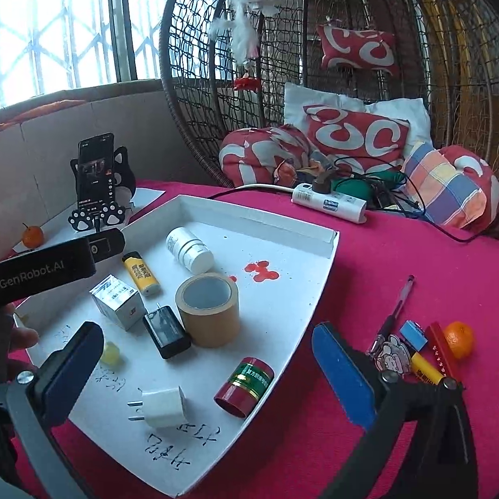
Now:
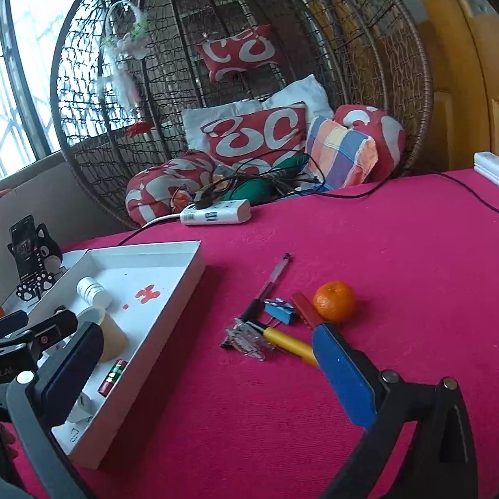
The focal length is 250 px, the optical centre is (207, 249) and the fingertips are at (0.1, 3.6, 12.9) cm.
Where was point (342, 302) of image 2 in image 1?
[468, 344]
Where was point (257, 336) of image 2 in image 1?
[407, 359]
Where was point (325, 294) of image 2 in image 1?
[457, 332]
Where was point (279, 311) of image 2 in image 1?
[417, 336]
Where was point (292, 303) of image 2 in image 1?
[428, 331]
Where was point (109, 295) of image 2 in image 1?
[211, 259]
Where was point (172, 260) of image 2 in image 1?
[288, 238]
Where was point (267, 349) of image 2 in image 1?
[414, 375]
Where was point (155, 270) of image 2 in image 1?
[266, 244]
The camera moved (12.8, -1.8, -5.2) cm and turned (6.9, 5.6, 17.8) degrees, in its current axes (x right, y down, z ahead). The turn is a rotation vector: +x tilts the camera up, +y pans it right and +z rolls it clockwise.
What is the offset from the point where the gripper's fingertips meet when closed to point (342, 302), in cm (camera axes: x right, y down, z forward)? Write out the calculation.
In image 1: (468, 344)
Lens distortion: too large to triangulate
Depth by eye ~ 18.6 cm
Right of the camera ~ 11.3 cm
Down from the camera ~ 4.5 cm
From the fingertips = (right, down, depth) - fingertips = (11.3, 4.5, 18.6) - (0.1, 3.6, 12.9) = (11.2, 0.9, 5.7) cm
Would the fingertips close on that exact spot? no
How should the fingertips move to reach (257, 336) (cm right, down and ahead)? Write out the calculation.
In image 1: (407, 359)
Lens distortion: too large to triangulate
Depth by eye ~ 19.8 cm
Right of the camera ~ 4.2 cm
Down from the camera ~ 7.2 cm
From the fingertips = (right, down, depth) - fingertips = (4.2, 7.2, 19.8) - (0.1, 3.6, 12.9) = (4.1, 3.6, 6.9) cm
Would the fingertips close on that exact spot? no
